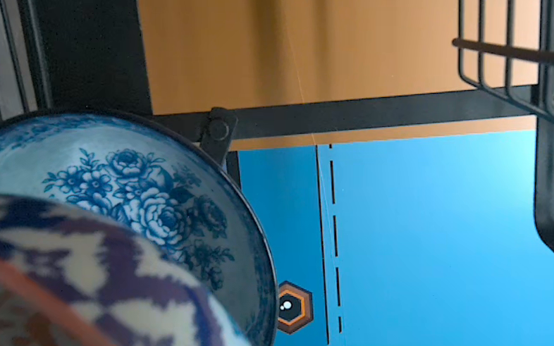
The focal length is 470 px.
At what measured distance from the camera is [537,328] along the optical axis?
1.360ft

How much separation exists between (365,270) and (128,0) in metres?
0.29

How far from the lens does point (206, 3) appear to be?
35.5 centimetres

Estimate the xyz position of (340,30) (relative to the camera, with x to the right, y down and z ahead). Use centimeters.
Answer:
(4.8, -10.2, 35.3)

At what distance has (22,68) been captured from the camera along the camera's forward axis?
203 millimetres

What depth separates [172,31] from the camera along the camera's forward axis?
362mm

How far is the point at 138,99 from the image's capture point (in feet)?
0.69

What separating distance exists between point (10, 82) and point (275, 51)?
202mm

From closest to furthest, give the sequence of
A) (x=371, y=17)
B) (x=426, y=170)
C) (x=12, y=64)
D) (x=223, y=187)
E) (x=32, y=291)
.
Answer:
(x=32, y=291), (x=223, y=187), (x=12, y=64), (x=371, y=17), (x=426, y=170)

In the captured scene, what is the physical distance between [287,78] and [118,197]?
0.659 ft

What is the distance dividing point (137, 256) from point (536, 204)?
0.18 metres

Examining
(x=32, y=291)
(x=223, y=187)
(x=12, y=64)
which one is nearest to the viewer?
(x=32, y=291)

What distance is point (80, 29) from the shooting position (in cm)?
20.3

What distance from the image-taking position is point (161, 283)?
0.227ft

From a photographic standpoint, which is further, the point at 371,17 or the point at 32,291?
the point at 371,17

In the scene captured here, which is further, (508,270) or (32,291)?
(508,270)

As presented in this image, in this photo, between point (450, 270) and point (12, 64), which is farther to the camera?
point (450, 270)

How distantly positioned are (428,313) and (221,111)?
302 mm

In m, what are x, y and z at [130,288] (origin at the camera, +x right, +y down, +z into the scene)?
(-0.019, 0.014, 0.065)

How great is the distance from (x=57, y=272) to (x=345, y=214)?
0.35 meters

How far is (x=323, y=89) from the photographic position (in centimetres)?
36.7

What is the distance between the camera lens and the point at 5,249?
61 millimetres

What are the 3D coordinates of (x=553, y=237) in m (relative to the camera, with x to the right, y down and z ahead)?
(0.118, 0.025, 0.199)
